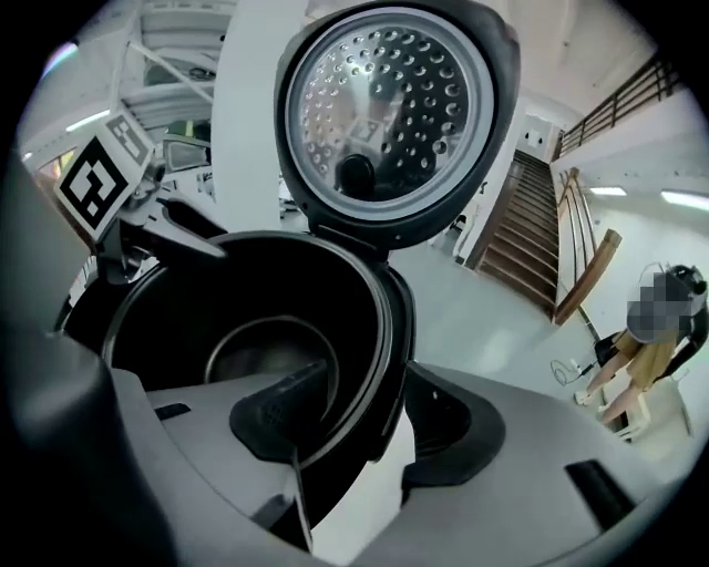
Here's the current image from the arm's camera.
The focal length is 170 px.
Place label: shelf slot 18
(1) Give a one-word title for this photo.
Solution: Cooker
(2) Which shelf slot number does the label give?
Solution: The label gives shelf slot 18.
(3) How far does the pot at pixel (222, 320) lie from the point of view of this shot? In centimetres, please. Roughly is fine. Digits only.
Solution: 17
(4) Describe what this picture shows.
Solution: A wide-angle view from a gripper shows an open rice cooker with its lid raised, with another gripper to the left and a staircase and a seated person in the background.
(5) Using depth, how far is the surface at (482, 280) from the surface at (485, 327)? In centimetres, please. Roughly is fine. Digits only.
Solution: 73
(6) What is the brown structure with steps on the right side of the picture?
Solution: A wooden staircase
